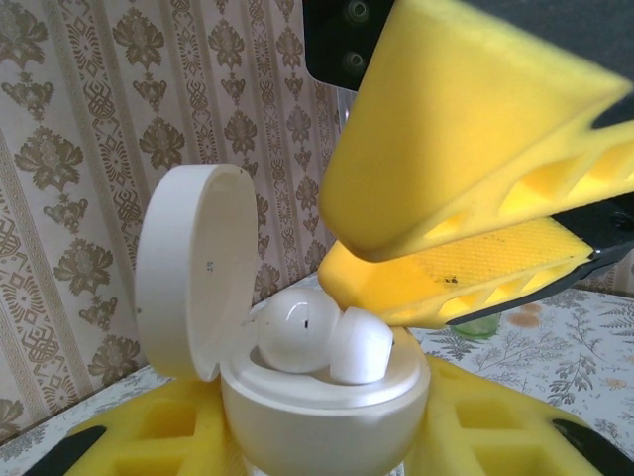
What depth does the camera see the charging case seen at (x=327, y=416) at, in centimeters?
Estimated at 6.0 centimeters.
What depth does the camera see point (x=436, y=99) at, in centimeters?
Estimated at 5.1 centimeters.
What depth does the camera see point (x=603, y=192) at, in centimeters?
Estimated at 6.0 centimeters.
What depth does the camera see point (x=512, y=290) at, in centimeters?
Estimated at 9.0 centimeters.
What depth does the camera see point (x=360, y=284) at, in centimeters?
Estimated at 8.3 centimeters.
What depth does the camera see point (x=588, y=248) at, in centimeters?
Estimated at 8.7 centimeters.
